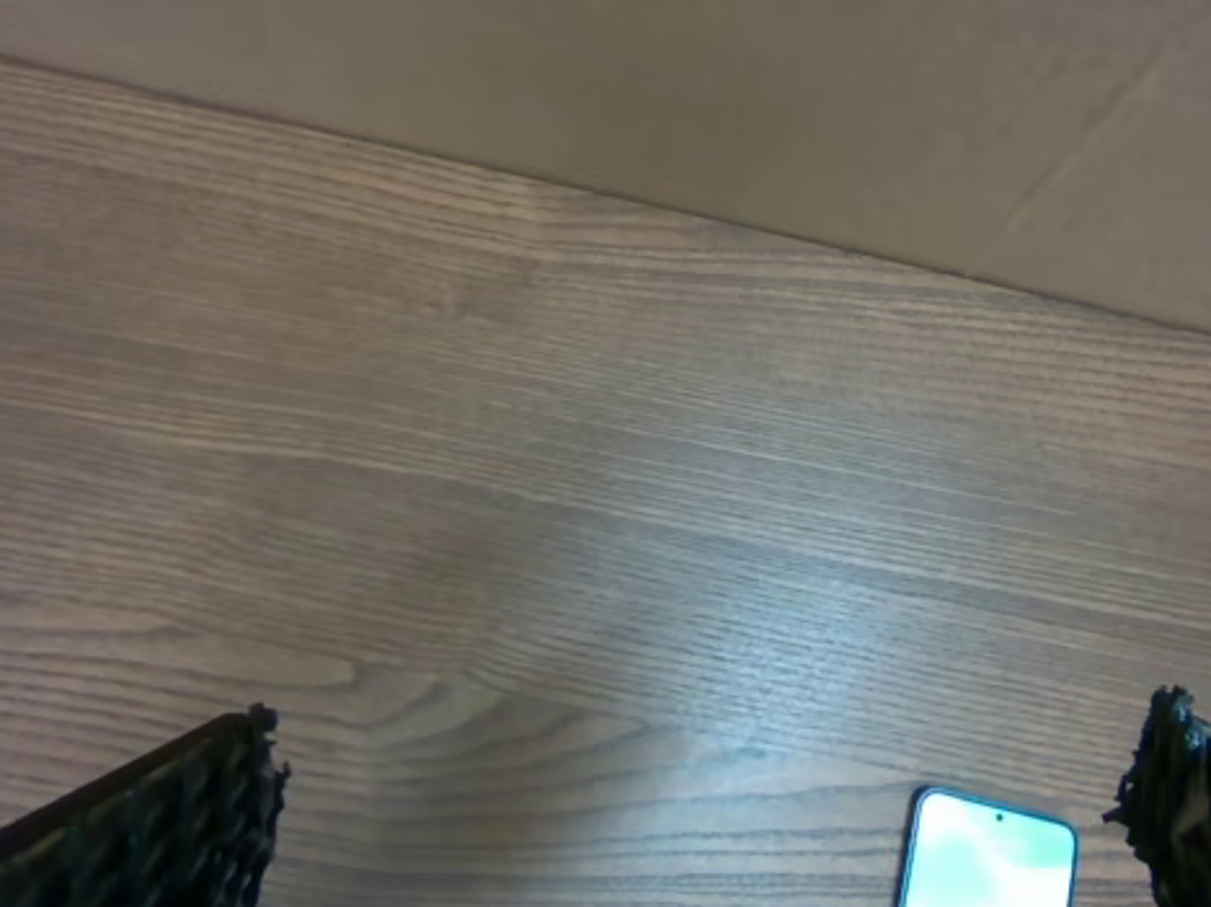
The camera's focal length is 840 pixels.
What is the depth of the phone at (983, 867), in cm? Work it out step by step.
Physical size ≈ 7.6 cm
Edges: (907, 857), (1073, 880)
Size in the image = √((1073 - 907)² + (880 - 857)²) = 168 px
Depth = focal length · physical size / size in the image = 840 · 7.6 / 168 = 38.0 cm
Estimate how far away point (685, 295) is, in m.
0.430
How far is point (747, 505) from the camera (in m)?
0.407
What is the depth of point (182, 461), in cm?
38.6
